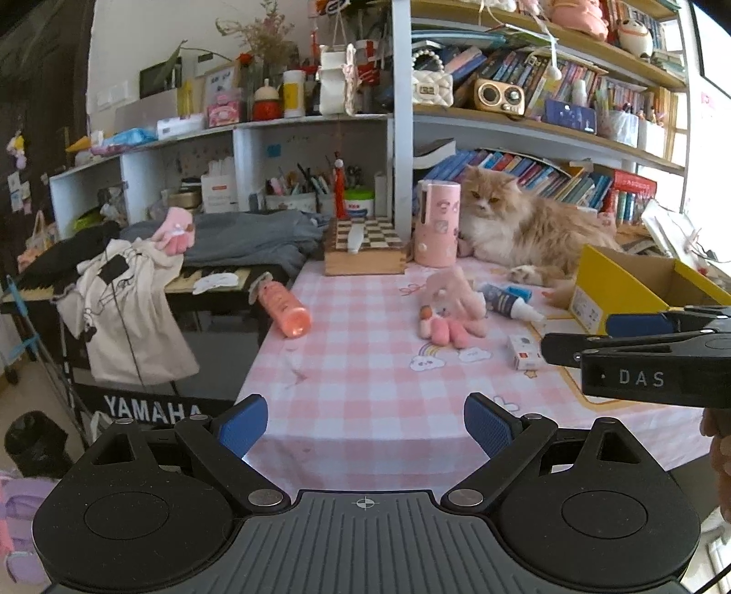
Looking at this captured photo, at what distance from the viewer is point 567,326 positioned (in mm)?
452

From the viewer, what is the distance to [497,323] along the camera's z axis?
1.517 ft

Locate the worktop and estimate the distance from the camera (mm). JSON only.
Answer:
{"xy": [366, 379], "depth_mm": 360}

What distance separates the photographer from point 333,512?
56 mm

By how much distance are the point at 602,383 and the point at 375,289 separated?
1.519ft

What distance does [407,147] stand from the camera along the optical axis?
69.8 centimetres

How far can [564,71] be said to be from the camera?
0.634 meters

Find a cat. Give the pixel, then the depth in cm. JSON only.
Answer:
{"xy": [526, 224], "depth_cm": 64.4}

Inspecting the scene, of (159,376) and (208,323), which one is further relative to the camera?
(208,323)

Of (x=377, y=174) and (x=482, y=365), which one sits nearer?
(x=482, y=365)

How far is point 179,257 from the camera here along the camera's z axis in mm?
608

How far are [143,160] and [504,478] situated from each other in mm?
1186

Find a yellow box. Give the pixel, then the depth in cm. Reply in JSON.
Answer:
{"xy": [640, 288], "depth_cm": 30.9}

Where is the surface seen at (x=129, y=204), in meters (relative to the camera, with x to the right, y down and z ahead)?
(-0.720, -0.334, 0.812)

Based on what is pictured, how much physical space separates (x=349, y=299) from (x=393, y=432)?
0.896ft

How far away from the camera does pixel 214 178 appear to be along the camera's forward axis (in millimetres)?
827

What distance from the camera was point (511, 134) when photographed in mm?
869

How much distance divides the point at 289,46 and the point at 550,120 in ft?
2.336

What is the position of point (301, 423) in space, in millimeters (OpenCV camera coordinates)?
(-62, 100, 302)

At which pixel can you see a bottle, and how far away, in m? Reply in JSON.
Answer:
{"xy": [510, 305], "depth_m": 0.460}

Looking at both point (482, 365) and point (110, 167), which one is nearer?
point (482, 365)
